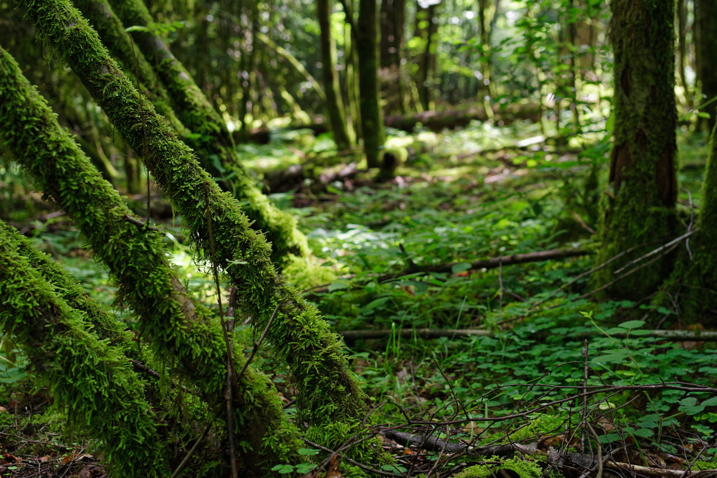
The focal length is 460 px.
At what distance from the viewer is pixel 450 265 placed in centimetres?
399

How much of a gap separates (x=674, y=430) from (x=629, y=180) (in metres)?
1.98

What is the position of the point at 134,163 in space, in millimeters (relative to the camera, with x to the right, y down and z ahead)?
(-4415, -1482, 9070)

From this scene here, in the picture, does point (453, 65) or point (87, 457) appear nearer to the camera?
point (87, 457)

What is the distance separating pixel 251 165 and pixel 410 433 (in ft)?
25.7

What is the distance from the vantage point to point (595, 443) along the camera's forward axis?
205 cm

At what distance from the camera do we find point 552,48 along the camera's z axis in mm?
4688

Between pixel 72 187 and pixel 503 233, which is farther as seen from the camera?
pixel 503 233

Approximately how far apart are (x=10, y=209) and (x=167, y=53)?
6.64 metres

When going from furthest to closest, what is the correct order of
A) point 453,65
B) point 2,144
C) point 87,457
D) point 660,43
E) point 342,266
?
point 453,65, point 342,266, point 660,43, point 87,457, point 2,144

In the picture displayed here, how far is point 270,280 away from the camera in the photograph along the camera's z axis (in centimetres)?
179

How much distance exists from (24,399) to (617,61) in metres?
4.64

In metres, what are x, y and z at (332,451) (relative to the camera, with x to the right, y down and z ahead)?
(-0.09, 0.73, 1.59)

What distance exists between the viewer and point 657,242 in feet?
11.3

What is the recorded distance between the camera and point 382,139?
9577mm

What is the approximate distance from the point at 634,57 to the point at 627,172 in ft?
2.66

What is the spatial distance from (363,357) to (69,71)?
26.0 feet

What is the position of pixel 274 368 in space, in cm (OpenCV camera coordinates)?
(-42, 64, 229)

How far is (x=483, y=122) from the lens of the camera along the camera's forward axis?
14.5 meters

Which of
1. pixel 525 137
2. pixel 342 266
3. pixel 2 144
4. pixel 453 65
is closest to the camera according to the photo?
pixel 2 144

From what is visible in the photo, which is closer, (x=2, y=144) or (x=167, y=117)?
(x=2, y=144)

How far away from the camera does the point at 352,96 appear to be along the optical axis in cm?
1184

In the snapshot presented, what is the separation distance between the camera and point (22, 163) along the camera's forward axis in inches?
59.4
